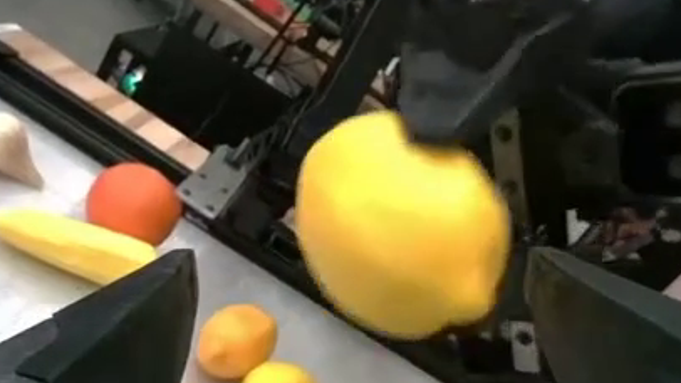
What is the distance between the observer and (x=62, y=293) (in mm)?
383

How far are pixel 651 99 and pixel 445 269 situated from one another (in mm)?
121

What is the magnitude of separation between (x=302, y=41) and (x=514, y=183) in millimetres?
1701

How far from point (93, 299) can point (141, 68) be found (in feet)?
6.817

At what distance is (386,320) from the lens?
0.427 feet

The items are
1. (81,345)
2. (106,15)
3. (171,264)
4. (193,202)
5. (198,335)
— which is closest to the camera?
(81,345)

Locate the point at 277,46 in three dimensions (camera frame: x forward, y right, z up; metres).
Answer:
(1.799, -0.212, 0.485)

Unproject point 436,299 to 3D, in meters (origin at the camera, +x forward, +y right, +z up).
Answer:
(0.123, 0.021, -0.024)

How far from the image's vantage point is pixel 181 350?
0.096m

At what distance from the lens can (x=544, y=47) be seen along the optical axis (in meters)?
0.156

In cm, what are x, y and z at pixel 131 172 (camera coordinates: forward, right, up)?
(44.0, -17.3, 1.6)

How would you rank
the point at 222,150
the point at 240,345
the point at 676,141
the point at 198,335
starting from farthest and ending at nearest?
the point at 222,150
the point at 198,335
the point at 240,345
the point at 676,141

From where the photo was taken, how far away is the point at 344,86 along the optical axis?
515mm

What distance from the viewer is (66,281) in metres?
0.394

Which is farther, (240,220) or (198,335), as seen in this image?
(240,220)

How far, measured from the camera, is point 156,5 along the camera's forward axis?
171.04 inches

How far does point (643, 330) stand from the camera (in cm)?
7.6

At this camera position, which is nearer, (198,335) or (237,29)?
(198,335)

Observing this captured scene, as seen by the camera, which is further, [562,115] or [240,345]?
[240,345]

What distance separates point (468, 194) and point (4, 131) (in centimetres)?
42.4

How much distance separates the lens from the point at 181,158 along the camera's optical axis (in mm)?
658

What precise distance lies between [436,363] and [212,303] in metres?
0.273
